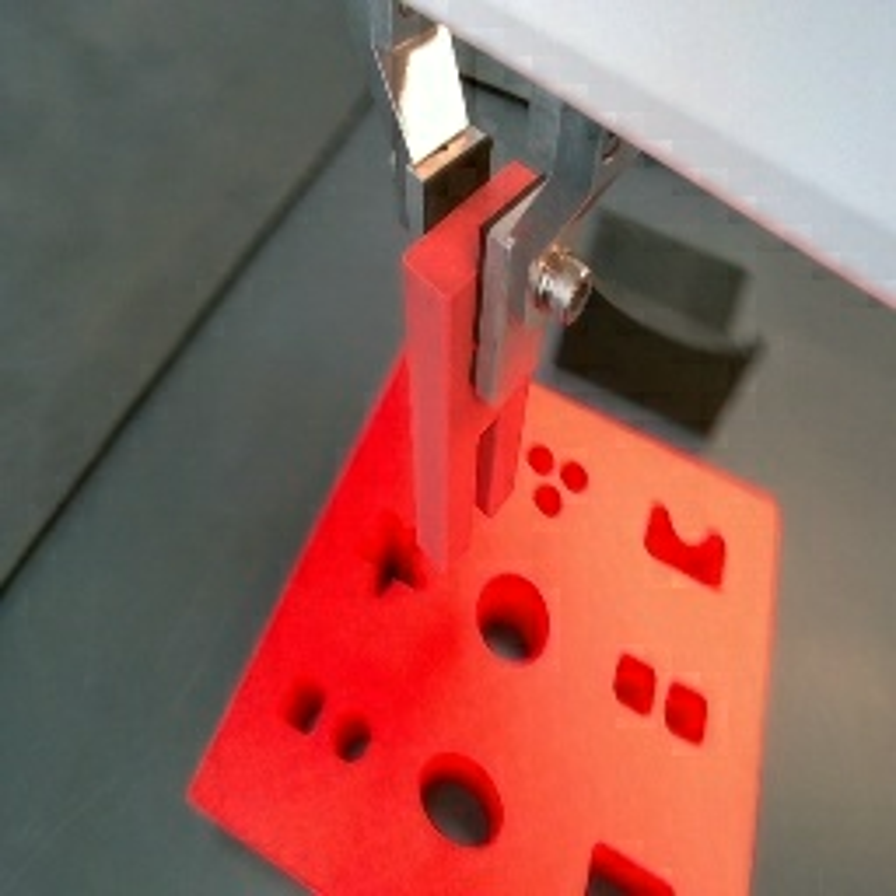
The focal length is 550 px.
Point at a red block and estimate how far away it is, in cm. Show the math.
Position in the image: (593, 673)
Edges: (295, 576), (757, 795)
Span in the image = √((757 − 295)² + (795 − 576)²) = 511 px
Actual span ≈ 22.8 cm
Distance from the camera = focal length × actual span ÷ span in the image = 550 × 22.8 ÷ 511 = 24.5 cm
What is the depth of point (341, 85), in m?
0.52
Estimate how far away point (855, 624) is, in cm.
33.0
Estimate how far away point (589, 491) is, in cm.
30.4
